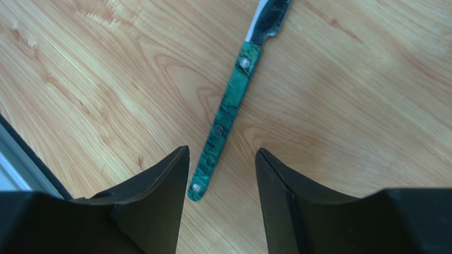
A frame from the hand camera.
Q1. Looking at the teal-green handle, how wide is it?
A1. 1.3 centimeters.

Q2. How big is the teal-green handle along its longest side?
Options: 6.1 centimeters | 11.6 centimeters
A2. 11.6 centimeters

Q3. The knife located at (217,138) is how far from the teal-green handle located at (250,51)?
Options: 5.9 centimeters | 3.8 centimeters
A3. 5.9 centimeters

Q4. how far away is the knife from the camera in this shot
Options: 15.4 centimeters | 28.2 centimeters | 8.4 centimeters
A4. 15.4 centimeters

